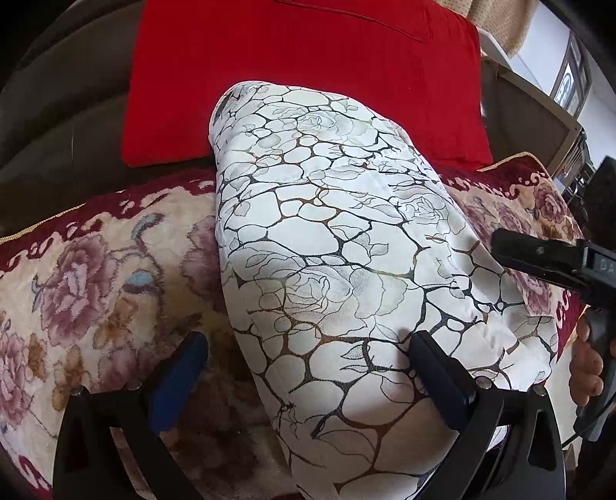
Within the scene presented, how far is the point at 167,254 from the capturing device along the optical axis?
189 millimetres

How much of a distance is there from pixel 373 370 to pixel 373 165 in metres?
0.16

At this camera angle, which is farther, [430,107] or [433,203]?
[430,107]

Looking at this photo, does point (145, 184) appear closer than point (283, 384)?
No

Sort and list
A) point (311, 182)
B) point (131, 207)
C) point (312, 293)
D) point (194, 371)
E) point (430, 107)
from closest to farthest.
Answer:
point (194, 371) < point (312, 293) < point (311, 182) < point (131, 207) < point (430, 107)

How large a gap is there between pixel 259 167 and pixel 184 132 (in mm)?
200

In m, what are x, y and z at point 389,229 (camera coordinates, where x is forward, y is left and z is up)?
(0.150, -0.055, 0.023)

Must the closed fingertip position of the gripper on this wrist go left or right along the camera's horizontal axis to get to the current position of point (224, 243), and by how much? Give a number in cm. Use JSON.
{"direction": "left", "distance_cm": 5.4}

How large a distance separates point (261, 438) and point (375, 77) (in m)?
0.53

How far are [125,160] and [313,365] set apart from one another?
366 mm

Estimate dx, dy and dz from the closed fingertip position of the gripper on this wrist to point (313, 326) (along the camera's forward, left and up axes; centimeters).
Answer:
(-1.5, -0.4, 0.4)

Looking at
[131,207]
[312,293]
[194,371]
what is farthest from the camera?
[131,207]

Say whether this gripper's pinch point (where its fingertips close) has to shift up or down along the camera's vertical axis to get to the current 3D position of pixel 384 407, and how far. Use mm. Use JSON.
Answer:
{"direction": "down", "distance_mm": 32}

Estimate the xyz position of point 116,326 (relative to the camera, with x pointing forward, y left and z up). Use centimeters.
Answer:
(14.4, 15.8, -5.2)

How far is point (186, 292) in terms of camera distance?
17.1 centimetres

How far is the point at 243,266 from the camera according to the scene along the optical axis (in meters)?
0.14

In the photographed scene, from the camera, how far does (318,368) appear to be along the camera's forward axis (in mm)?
104

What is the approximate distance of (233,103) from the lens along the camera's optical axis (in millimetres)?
219

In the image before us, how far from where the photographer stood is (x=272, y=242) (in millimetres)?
141

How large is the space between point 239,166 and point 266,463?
8.57 inches

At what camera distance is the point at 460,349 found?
4.40 inches

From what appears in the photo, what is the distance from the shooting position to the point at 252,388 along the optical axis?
0.14m

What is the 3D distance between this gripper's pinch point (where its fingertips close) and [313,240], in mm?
51

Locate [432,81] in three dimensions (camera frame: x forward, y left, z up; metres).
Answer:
(0.352, -0.278, 0.407)

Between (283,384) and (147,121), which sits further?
(147,121)

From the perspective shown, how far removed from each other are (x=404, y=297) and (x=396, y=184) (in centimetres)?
10.2

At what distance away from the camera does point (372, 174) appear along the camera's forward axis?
0.591 feet
